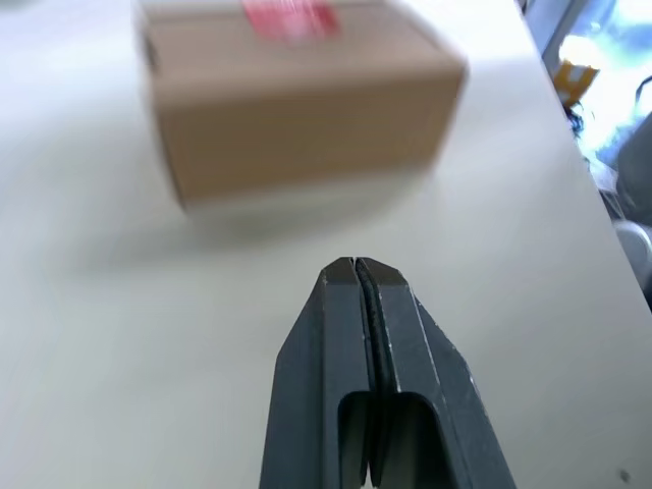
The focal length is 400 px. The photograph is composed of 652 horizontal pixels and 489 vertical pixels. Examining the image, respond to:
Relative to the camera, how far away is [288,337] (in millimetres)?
70

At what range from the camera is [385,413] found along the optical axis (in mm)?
60

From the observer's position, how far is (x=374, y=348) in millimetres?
64

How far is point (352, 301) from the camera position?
0.232ft

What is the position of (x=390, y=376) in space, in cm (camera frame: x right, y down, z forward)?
(1.0, 1.9, 5.9)

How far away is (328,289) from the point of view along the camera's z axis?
0.073 meters

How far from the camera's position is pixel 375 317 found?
69 mm

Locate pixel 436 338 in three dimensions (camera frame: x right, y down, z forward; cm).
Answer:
(1.8, 1.5, 6.6)

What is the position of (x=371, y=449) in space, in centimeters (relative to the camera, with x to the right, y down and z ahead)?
(0.7, 3.3, 6.5)

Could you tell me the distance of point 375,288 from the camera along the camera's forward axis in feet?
0.245

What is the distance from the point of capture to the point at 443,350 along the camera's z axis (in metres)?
0.064

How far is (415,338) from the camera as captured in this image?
0.065m
